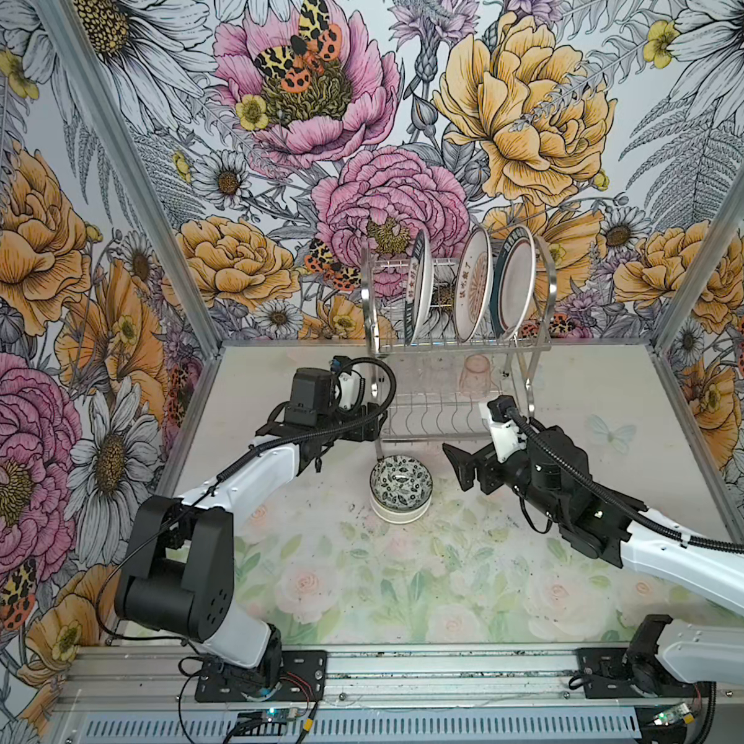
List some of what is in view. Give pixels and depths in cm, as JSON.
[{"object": "cream white bowl", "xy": [411, 515], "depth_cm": 86.1}, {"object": "pink drinking glass", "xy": [473, 374], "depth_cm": 103.1}, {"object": "pink patterned bowl", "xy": [399, 482], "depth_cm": 92.4}, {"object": "aluminium front rail", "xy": [359, 674], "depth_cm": 76.6}]
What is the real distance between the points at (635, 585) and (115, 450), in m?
0.988
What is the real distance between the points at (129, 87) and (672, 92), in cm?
96.3
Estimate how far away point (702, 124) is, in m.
0.885
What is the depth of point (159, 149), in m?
0.906
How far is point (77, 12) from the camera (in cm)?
74.7
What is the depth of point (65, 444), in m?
0.758
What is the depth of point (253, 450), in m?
0.588
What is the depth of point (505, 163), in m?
0.936
